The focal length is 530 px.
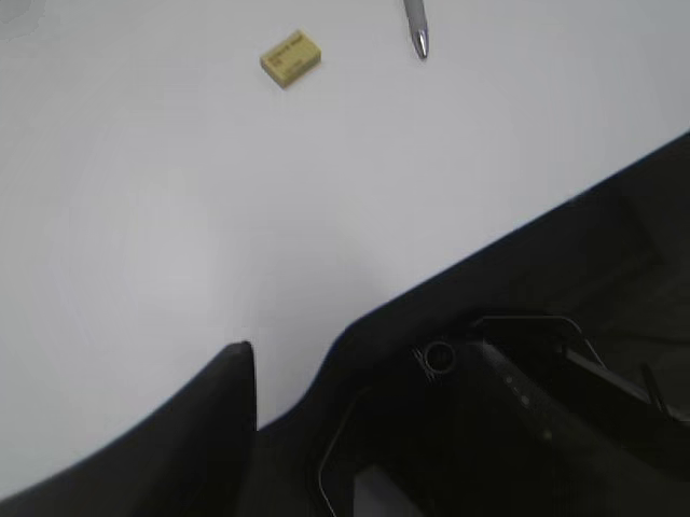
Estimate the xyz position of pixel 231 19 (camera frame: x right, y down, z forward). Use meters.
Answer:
(-0.072, -0.139, 0.337)

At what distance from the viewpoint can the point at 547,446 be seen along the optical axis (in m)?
0.077

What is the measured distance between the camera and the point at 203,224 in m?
0.303

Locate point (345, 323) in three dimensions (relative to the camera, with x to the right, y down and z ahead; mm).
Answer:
(0, 47, 297)

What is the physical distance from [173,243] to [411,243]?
0.136m

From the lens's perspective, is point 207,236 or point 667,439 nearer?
point 207,236

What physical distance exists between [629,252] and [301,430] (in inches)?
30.48

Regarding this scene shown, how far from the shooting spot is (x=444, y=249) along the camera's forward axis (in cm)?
31.5

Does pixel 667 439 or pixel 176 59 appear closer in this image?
pixel 176 59

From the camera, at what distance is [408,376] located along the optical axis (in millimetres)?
955

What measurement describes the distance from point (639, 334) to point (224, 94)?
106.9 centimetres

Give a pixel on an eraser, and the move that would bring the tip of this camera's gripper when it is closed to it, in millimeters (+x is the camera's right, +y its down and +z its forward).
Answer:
(292,56), offset (-34, -143, 204)

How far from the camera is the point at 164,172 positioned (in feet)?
1.010

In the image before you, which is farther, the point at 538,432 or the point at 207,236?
the point at 207,236

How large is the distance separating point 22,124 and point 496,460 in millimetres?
316

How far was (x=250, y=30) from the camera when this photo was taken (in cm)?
33.6

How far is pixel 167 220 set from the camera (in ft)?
0.988

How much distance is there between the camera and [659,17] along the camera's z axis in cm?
37.2
